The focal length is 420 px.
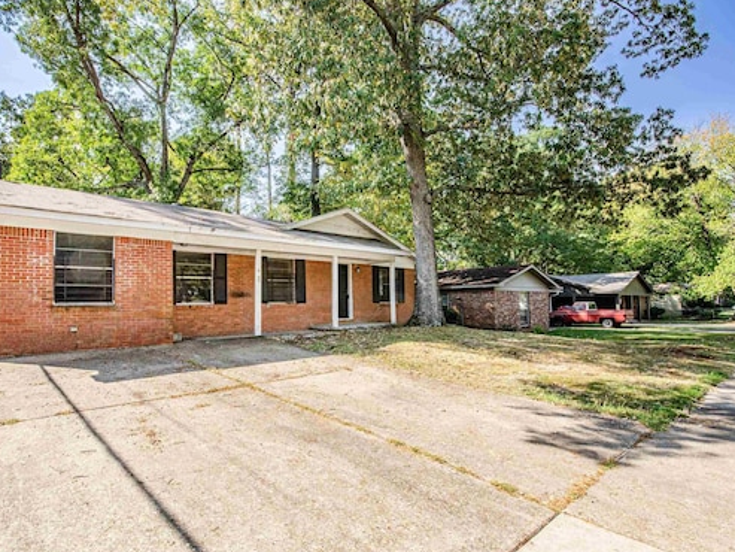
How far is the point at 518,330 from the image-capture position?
19904mm

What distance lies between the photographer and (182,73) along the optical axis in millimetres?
21295

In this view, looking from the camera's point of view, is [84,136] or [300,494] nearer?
[300,494]

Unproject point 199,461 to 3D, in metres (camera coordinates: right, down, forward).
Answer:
(-1.43, 1.56, 3.44)

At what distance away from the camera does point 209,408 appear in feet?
16.1

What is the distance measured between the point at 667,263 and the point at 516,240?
45.1ft

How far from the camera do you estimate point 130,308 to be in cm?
872

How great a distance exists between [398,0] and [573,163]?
7.89 meters

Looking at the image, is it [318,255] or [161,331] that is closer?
[161,331]

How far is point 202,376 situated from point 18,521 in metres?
3.95

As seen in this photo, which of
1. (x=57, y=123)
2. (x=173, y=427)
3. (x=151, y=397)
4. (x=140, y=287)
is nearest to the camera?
(x=173, y=427)

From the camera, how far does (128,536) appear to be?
2.38m

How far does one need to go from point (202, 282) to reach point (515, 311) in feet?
47.9

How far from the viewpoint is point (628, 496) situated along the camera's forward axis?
10.4 feet

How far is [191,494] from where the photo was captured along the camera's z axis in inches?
114

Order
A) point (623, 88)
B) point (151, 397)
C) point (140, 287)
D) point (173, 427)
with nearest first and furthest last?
point (173, 427) → point (151, 397) → point (140, 287) → point (623, 88)

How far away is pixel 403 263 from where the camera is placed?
53.9 ft

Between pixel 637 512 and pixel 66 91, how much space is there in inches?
1012

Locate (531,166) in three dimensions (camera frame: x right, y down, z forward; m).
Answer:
(5.71, -3.83, 15.08)

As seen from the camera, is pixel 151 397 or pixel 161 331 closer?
pixel 151 397

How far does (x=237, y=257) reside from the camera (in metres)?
11.5

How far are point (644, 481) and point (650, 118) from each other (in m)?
13.4

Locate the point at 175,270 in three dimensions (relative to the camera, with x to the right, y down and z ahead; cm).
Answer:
(-489, -13, 1038)
